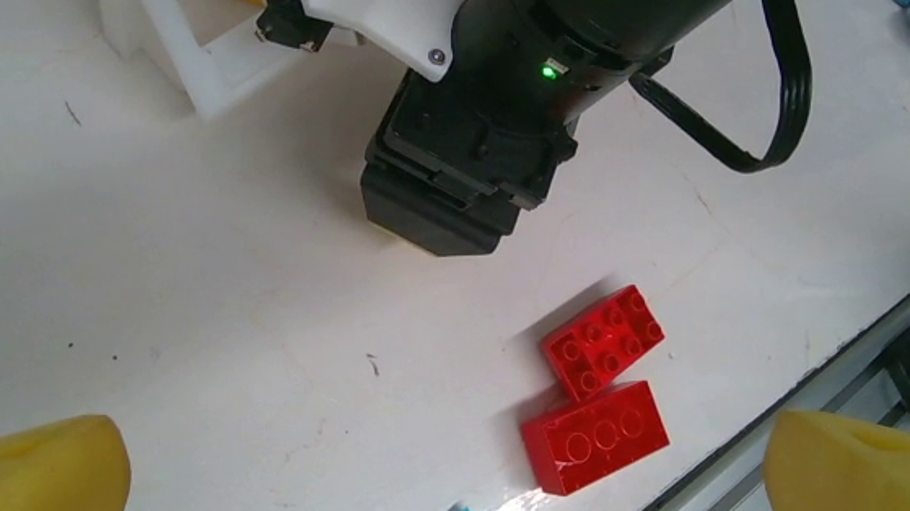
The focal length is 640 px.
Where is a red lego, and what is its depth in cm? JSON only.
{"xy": [583, 441], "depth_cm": 28.6}
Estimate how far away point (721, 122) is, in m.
0.412
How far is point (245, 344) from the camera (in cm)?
26.3
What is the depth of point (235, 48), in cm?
25.6
